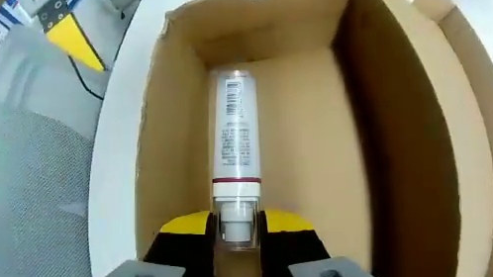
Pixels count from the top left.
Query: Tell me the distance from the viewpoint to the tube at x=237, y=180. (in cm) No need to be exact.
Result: Roughly 12 cm.
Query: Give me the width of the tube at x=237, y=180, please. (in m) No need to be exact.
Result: Roughly 0.03 m.
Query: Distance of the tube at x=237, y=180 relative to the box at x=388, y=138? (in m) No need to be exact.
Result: Roughly 0.11 m.
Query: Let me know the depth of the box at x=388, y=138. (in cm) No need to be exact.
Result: Roughly 12 cm.
